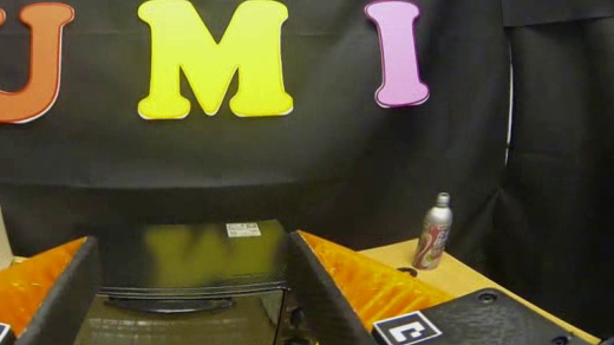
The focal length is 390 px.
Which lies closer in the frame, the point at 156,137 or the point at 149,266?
the point at 149,266

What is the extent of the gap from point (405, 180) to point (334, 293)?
2.818 ft

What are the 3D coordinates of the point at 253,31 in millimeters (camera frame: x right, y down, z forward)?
(-107, -339, 744)

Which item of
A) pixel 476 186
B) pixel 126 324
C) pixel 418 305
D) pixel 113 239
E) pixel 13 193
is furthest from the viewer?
pixel 476 186

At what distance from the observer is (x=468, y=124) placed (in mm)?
961

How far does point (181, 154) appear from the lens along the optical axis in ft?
2.407

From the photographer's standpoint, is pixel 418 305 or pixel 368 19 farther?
pixel 368 19

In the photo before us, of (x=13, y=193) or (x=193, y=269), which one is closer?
(x=193, y=269)

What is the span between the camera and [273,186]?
81.0 centimetres

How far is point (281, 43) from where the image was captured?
2.527ft

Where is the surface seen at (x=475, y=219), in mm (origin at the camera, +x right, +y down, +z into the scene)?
(508, 183, 1050)

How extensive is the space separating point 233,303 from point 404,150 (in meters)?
0.657

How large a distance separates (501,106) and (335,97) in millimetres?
530

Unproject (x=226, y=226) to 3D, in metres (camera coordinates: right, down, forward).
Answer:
(-0.114, 0.093, 0.547)

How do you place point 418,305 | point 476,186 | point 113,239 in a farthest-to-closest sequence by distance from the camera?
point 476,186 → point 113,239 → point 418,305

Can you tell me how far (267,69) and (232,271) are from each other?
51.5 centimetres

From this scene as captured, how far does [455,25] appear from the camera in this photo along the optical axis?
89.4cm

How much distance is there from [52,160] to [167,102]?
0.277m

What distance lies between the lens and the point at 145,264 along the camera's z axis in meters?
0.405

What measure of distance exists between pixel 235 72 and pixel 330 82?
213mm

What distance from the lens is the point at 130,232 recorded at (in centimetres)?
48.3

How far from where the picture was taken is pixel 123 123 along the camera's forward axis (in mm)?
680

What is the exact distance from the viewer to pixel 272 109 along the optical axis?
2.571 ft
